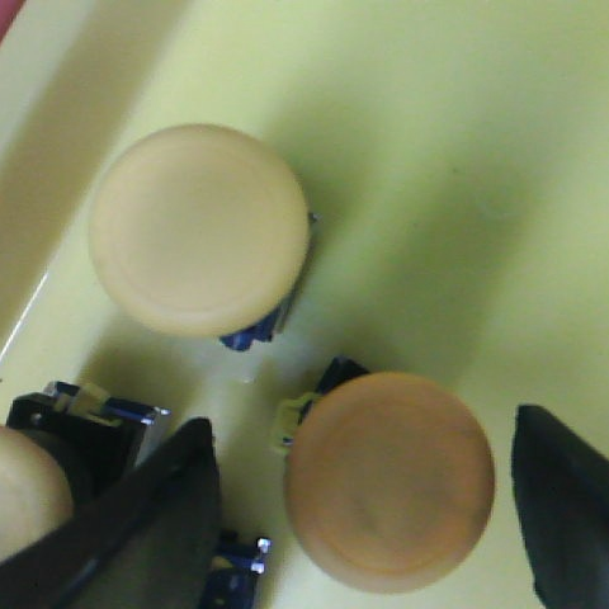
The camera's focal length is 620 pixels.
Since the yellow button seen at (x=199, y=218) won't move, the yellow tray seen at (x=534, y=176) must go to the left in the image to meet it.
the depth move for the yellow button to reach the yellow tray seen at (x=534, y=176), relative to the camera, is farther
